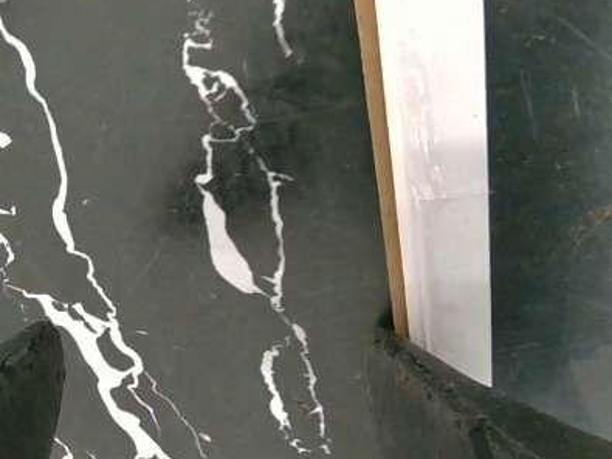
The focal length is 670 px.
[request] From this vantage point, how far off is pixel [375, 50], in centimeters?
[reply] 12.1 cm
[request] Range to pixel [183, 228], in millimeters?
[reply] 153 mm
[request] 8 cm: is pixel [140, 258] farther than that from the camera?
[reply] yes
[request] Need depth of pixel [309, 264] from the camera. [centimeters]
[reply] 14.8 cm
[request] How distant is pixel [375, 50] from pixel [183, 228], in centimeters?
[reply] 6.0 cm
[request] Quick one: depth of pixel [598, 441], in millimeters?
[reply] 89 mm
